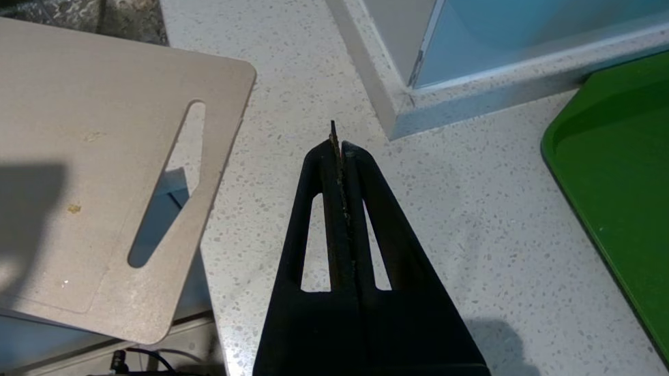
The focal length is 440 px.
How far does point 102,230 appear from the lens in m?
0.325

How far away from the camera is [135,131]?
35.8cm

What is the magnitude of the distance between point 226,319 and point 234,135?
5.89 inches

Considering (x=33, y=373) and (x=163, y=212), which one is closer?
(x=163, y=212)

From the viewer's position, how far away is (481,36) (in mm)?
316

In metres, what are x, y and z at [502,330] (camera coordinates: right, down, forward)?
(0.119, 0.101, 0.325)

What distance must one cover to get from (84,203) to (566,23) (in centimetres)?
40.0

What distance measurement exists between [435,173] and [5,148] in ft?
1.184

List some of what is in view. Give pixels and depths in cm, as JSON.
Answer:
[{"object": "slot handle", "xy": [170, 183], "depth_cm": 35.4}, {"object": "green tray", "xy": [643, 197], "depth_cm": 36.9}]

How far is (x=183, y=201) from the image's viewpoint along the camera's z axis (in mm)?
358

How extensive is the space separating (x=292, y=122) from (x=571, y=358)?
274 mm

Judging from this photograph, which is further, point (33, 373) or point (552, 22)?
point (33, 373)

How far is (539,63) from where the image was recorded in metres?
0.368

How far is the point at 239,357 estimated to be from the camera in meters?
0.304

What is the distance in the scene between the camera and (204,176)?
0.349 metres

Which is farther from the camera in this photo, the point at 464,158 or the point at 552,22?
the point at 464,158

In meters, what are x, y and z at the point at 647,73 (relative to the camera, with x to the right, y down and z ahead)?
(0.268, -0.099, 0.391)

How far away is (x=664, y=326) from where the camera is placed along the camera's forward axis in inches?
12.94
